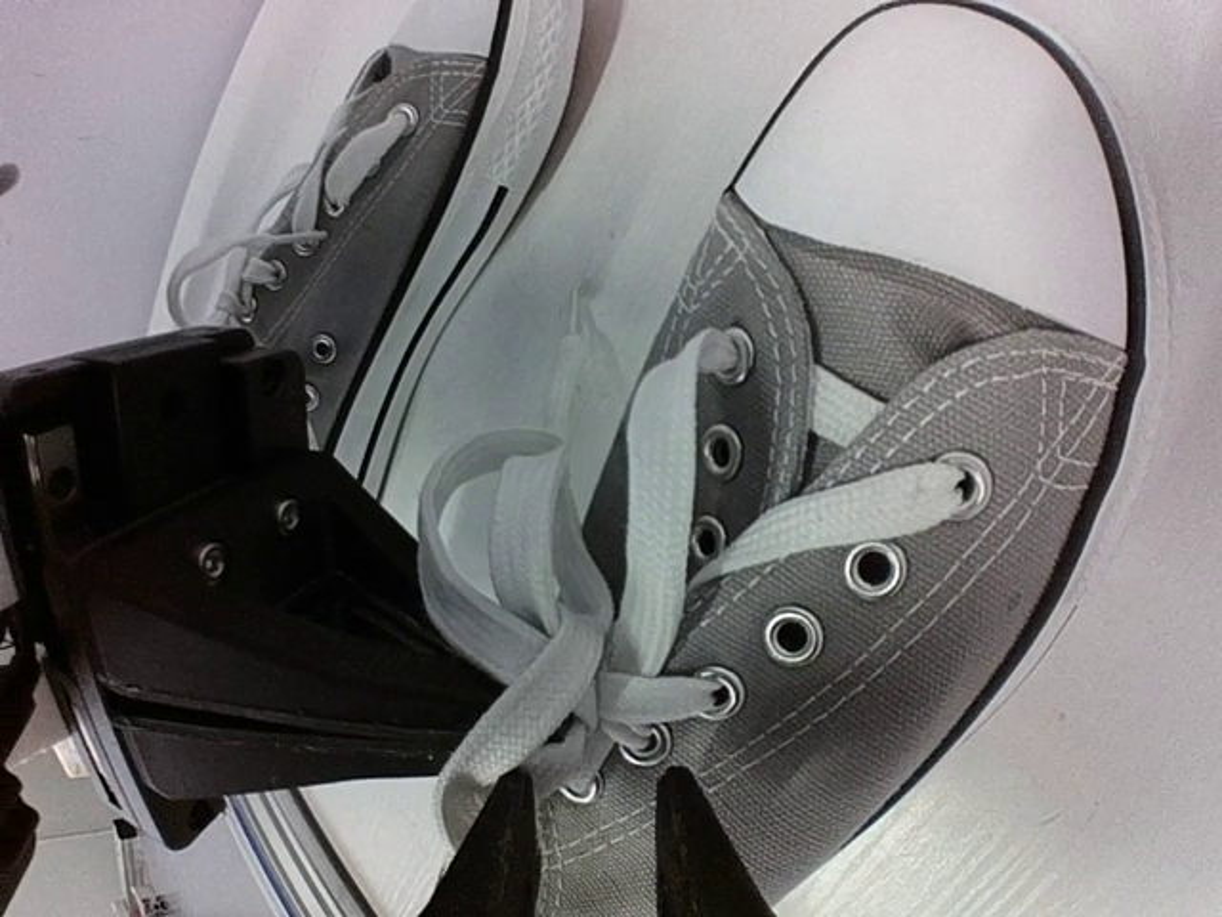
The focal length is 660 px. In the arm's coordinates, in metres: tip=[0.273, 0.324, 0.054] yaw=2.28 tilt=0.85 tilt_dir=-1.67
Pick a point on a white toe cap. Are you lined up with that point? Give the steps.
White toe cap: pixel (940, 148)
Spot straight below the gripper: (635, 778)
Error right in the picture ~ 0.054 m
Error up in the picture ~ 0.093 m
Picture right, in the arm's axes = (cos(yaw), sin(yaw)) = (cos(2.28), sin(2.28)) = (-0.651, 0.759)
Picture up, in the arm's axes = (-sin(yaw), cos(yaw)) = (-0.759, -0.651)
Move = error right * picture right + error up * picture up = 0.054 * (-0.651, 0.759) + 0.093 * (-0.759, -0.651) = (-0.106, -0.020) m
Target = tip + move = (0.273, 0.324) + (-0.106, -0.020) = (0.167, 0.304) m
Length of the move = sqrt((-0.106)**2 + (-0.020)**2) = 0.108 m
Lined up (within 0.02 m)? 0.108 >= 0.02, so no
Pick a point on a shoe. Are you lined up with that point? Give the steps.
Shoe: pixel (846, 514)
Spot straight below the gripper: (635, 778)
Error right in the picture ~ 0.035 m
Error up in the picture ~ 0.042 m
Picture right, in the arm's axes = (cos(yaw), sin(yaw)) = (cos(2.28), sin(2.28)) = (-0.651, 0.759)
Picture up, in the arm's axes = (-sin(yaw), cos(yaw)) = (-0.759, -0.651)
Move = error right * picture right + error up * picture up = 0.035 * (-0.651, 0.759) + 0.042 * (-0.759, -0.651) = (-0.055, -0.001) m
Target = tip + move = (0.273, 0.324) + (-0.055, -0.001) = (0.218, 0.323) m
Length of the move = sqrt((-0.055)**2 + (-0.001)**2) = 0.055 m
Lined up (within 0.02 m)? 0.055 >= 0.02, so no
